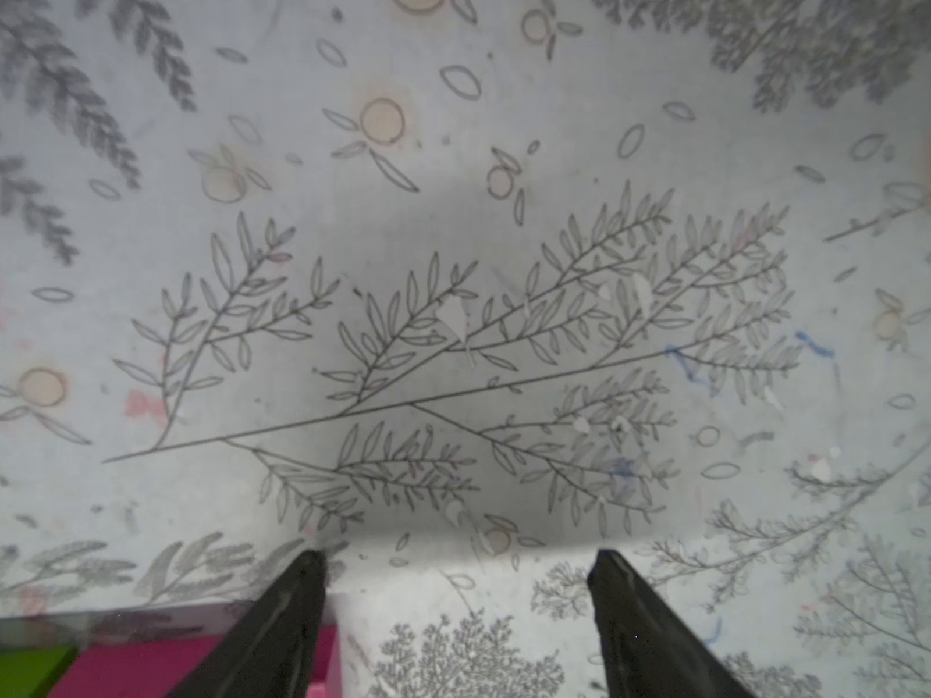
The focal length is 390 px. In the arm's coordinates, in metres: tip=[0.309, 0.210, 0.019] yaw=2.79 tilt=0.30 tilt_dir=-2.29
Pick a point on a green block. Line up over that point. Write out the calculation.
Green block: at (19, 675)
Going straight down, the gripper lands at: (457, 550)
Gap right in the picture ≈ -0.100 m
Gap up in the picture ≈ -0.018 m
Picture right, in the arm's axes = (cos(yaw), sin(yaw)) = (cos(2.79), sin(2.79)) = (-0.939, 0.344)
Picture up, in the arm's axes = (-sin(yaw), cos(yaw)) = (-0.344, -0.939)
Move = gap right * picture right + gap up * picture up = -0.100 * (-0.939, 0.344) + (-0.018) * (-0.344, -0.939) = (0.100, -0.017) m
New position = tip + move = (0.309, 0.210) + (0.100, -0.017) = (0.409, 0.193) m
Length of the move = sqrt(0.100^2 + (-0.017)^2) = 0.101 m
Lined up before moving (within 0.02 m)? 0.101 >= 0.02, so no
